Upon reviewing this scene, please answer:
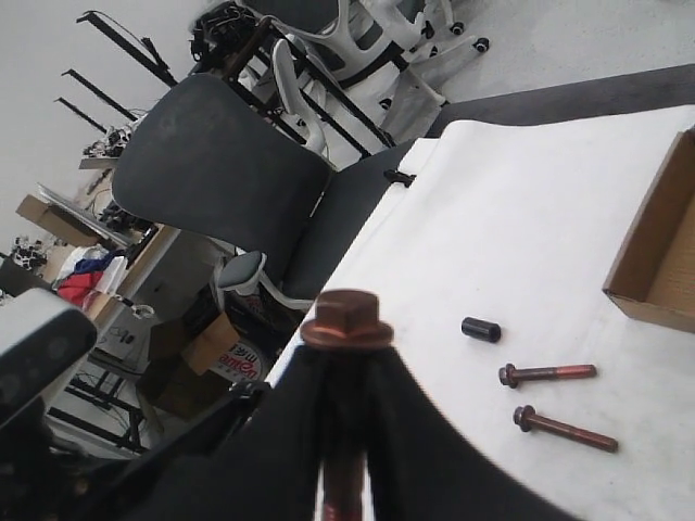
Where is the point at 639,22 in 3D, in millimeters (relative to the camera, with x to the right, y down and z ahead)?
(976, -724, 1806)

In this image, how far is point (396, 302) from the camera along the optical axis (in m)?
0.621

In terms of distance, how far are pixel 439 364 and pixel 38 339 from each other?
1.324ft

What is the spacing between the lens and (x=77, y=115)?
3463 mm

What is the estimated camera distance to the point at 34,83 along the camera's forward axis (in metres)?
3.322

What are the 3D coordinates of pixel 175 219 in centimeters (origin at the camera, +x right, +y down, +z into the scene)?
(-47.5, -4.7, 145.7)

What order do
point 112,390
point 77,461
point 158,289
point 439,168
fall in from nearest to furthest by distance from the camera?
point 77,461 → point 439,168 → point 158,289 → point 112,390

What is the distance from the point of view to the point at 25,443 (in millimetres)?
178

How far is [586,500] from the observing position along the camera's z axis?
0.353 metres

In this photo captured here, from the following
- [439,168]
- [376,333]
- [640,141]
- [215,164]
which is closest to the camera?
[376,333]

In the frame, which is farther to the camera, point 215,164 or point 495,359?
point 215,164

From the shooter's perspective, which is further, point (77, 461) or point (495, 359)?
point (495, 359)

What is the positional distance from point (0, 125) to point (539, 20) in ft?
10.237

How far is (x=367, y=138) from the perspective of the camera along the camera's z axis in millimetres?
2701

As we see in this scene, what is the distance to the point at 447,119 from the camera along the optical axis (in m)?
0.789

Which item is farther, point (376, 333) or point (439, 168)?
point (439, 168)

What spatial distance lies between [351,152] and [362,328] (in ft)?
8.606

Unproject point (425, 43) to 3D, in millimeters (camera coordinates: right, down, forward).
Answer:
(393, -1002, 2770)

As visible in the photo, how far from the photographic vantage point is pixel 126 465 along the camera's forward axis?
0.604 feet

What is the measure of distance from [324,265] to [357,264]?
758 mm

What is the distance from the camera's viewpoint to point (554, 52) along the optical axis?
2069 mm

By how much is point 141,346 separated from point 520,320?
8.299 ft

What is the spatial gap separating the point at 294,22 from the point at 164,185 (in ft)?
3.660
